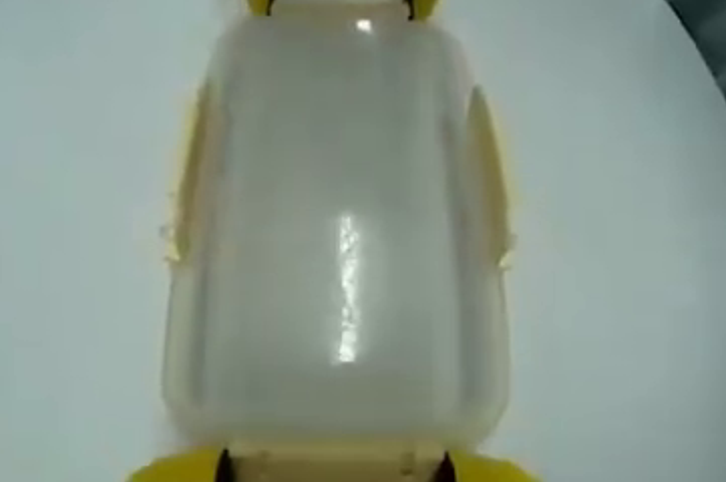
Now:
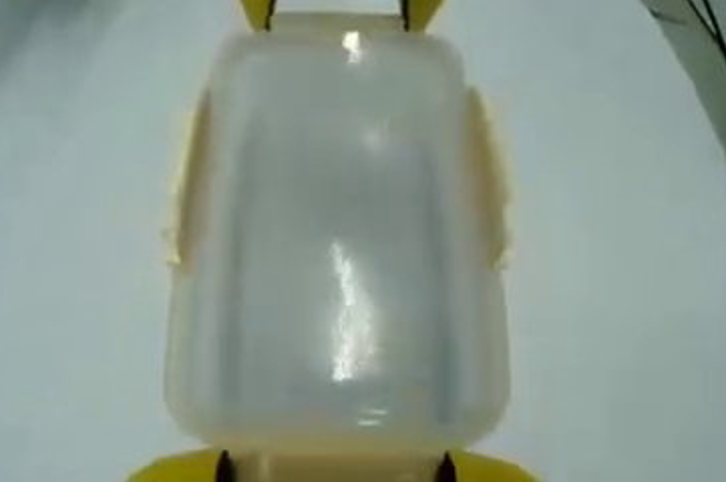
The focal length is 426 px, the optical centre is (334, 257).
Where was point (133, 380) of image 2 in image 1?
out of view
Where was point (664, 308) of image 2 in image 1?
out of view
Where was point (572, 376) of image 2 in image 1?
out of view
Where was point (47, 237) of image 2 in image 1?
out of view
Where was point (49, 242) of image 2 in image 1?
out of view
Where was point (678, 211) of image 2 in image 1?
out of view
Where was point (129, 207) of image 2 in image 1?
out of view
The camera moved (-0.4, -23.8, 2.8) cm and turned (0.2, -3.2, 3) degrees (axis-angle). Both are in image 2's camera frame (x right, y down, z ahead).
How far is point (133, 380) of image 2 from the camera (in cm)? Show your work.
Match in image 1: out of view, so can't triangulate
Estimated depth ≈ 19.2 cm
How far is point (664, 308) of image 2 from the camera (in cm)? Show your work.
Match in image 1: out of view, so can't triangulate
Estimated depth ≈ 18.7 cm
